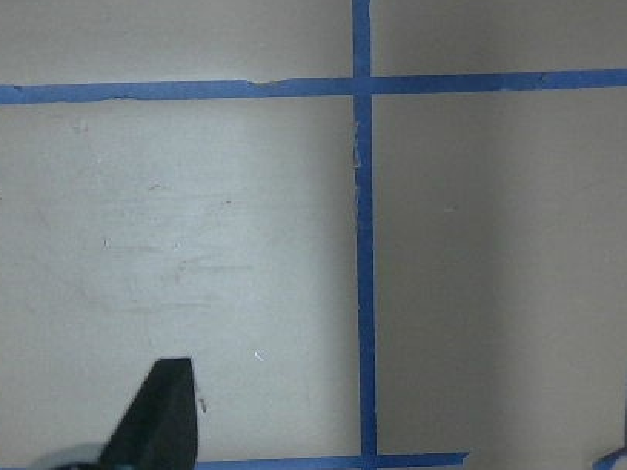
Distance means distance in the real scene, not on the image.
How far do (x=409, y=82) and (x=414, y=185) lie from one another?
59 mm

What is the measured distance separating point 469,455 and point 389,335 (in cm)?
9.9

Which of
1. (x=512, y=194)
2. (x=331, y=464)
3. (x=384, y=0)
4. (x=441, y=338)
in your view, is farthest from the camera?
(x=331, y=464)

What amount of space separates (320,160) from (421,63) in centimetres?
7.8

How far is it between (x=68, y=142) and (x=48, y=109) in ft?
0.07

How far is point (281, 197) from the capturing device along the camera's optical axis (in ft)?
1.35

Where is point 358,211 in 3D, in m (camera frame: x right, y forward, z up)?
(0.026, 0.413, 0.014)

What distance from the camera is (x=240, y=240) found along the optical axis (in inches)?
16.56

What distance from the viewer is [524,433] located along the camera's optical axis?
454 mm

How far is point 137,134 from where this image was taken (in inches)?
15.89

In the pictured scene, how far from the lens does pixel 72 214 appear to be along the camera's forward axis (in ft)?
1.37

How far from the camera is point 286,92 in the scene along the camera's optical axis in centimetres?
39.4

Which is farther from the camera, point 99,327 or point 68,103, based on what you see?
point 99,327

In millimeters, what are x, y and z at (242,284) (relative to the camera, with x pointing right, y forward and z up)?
(-42, 429, -29)

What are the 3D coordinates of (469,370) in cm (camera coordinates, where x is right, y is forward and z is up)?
(9.6, 44.2, -8.4)

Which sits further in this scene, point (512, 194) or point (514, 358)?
point (514, 358)

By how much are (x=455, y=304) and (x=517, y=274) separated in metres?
0.04

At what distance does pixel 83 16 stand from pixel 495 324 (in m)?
0.29

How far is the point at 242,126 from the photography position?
40.1 centimetres

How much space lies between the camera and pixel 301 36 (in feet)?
1.26

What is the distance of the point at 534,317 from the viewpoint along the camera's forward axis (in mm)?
430

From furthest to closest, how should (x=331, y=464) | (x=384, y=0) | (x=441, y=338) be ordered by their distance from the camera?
(x=331, y=464) > (x=441, y=338) > (x=384, y=0)

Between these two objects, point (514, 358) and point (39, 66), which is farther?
point (514, 358)
